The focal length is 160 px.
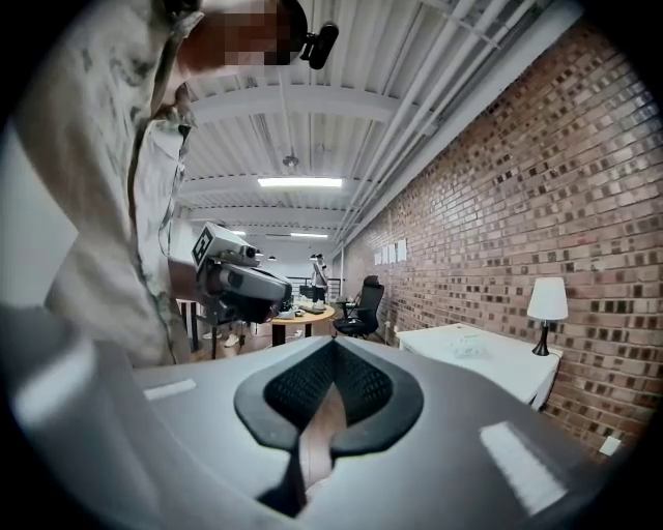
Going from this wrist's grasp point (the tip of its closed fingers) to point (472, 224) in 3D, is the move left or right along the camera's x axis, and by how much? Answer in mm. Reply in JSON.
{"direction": "right", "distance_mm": 1057}

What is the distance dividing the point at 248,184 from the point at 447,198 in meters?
3.166

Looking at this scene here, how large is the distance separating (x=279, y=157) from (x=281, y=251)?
3.150 metres

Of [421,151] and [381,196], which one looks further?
[381,196]

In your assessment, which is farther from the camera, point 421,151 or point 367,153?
point 367,153

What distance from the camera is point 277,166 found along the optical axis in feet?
7.917

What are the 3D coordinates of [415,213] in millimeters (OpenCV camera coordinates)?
(986, -566, 1698)

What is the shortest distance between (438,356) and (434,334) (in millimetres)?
305

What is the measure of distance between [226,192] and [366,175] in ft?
8.843

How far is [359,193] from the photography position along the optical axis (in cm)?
259.6

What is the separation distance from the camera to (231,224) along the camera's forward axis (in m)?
4.580

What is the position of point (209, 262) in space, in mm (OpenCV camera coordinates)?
(-152, 2, 163)

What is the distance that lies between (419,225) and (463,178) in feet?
2.389

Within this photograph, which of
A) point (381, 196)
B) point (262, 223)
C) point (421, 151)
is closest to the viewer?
point (421, 151)

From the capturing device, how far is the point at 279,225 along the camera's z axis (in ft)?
15.593

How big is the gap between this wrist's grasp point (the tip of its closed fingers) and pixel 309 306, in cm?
162.4

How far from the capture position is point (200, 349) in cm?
159.6

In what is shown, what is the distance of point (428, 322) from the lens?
1377 mm

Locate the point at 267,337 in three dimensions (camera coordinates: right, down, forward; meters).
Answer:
(-1.094, 1.288, 2.347)

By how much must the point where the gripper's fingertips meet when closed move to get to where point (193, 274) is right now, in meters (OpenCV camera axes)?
(-0.173, -0.035, 0.055)

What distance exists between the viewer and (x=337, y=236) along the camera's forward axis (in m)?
4.973

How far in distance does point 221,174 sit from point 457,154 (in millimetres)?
3691

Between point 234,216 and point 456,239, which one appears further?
point 234,216

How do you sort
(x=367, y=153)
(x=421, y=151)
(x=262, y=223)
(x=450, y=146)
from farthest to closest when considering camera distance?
1. (x=262, y=223)
2. (x=367, y=153)
3. (x=421, y=151)
4. (x=450, y=146)

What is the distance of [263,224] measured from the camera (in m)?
4.675

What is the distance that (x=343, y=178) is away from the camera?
277.9cm

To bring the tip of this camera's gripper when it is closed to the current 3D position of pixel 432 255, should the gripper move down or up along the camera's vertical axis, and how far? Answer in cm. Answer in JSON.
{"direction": "up", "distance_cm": 11.2}
